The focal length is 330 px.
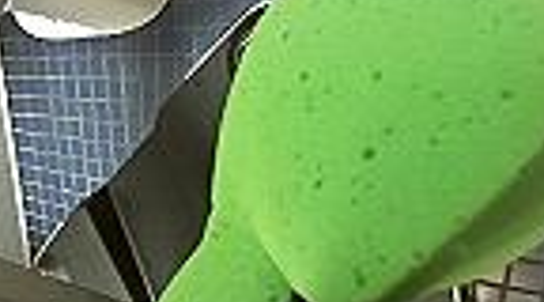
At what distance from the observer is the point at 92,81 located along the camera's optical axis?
2.577 ft

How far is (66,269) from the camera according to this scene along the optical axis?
1.690 ft

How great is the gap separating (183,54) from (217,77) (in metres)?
0.358

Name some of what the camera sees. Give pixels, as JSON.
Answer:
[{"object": "bright green sponge", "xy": [402, 145]}]

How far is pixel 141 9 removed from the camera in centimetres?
64.0

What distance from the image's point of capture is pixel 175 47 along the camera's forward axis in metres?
0.664

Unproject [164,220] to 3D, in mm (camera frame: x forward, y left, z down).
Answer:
(443, 146, 95)

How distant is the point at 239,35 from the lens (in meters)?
0.327

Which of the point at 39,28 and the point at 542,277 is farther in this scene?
the point at 39,28

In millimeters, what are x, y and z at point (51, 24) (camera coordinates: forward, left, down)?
(773, 525, -301)

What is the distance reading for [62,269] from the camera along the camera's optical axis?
1.700ft

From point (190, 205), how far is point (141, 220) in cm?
11.6

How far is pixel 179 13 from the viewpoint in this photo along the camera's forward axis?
64.5cm

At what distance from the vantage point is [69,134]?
2.820 feet

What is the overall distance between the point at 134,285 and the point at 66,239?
0.476ft

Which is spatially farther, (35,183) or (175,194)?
(35,183)

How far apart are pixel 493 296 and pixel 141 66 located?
2.588 feet

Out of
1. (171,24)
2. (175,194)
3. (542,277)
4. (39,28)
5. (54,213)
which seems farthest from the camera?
(54,213)
